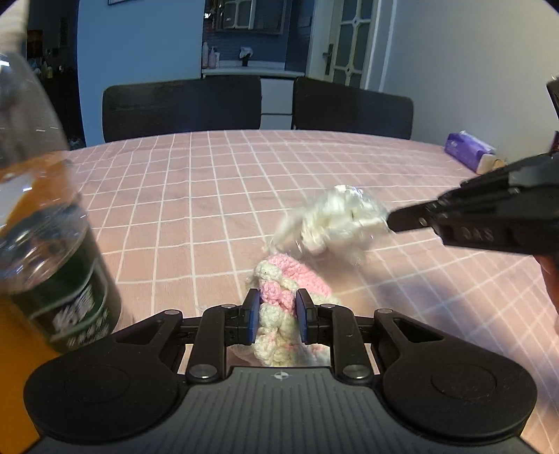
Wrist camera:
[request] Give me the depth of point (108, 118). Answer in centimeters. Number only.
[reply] 49.0
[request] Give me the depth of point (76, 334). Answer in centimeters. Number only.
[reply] 8.8
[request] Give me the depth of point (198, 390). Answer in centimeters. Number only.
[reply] 5.0
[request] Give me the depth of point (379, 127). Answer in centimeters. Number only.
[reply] 71.8
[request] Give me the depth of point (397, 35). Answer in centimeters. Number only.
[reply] 85.6
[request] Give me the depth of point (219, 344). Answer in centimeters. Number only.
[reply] 7.1
